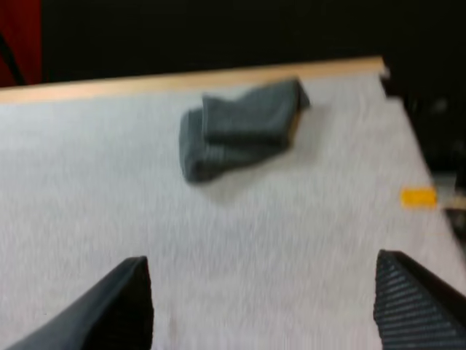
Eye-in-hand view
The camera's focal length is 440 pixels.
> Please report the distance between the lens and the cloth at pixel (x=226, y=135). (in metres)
0.541
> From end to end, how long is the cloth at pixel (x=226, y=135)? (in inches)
5.7
